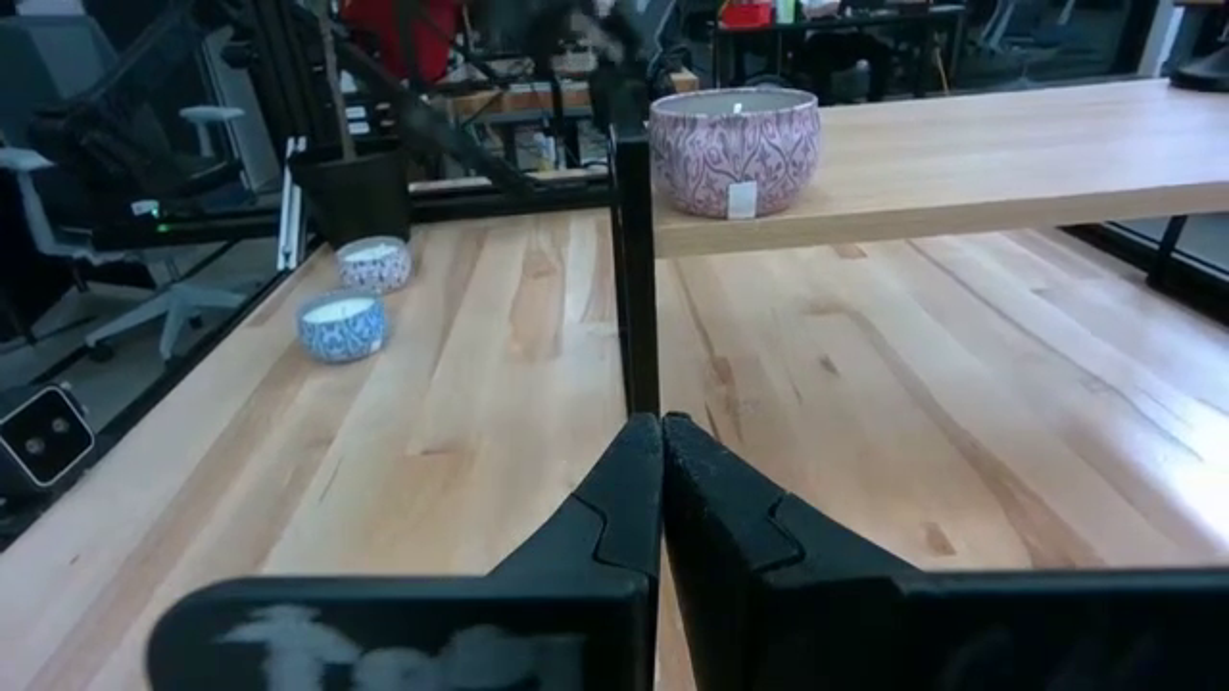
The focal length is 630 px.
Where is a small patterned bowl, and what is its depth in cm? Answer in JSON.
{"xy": [342, 325], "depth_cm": 44.0}
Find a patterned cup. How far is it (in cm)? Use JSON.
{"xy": [732, 135], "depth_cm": 20.1}
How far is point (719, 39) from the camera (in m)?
3.702
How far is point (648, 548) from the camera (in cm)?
6.3
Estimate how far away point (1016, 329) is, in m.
0.421
